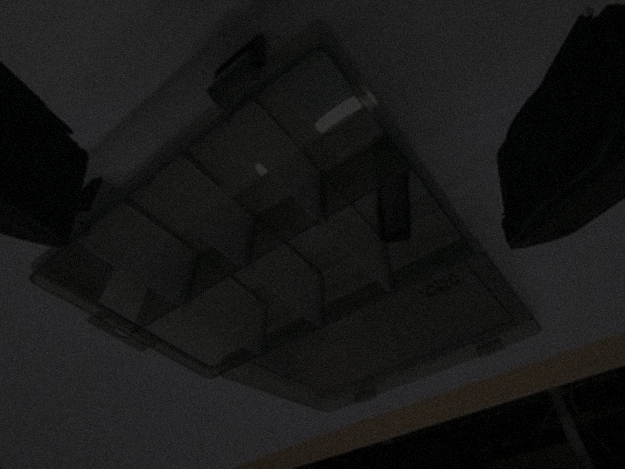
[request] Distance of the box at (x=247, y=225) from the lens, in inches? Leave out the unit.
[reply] 9.2
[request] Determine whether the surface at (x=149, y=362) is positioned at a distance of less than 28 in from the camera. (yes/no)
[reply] yes
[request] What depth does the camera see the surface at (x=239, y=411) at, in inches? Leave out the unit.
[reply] 15.8
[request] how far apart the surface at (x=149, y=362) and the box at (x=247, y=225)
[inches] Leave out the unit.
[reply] 7.3
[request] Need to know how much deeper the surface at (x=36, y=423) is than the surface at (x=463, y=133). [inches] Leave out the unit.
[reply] 8.2
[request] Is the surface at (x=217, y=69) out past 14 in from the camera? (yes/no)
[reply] no
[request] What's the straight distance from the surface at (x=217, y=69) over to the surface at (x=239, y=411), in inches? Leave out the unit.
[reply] 12.7
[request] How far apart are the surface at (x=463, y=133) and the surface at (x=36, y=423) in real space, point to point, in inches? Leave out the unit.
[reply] 18.6
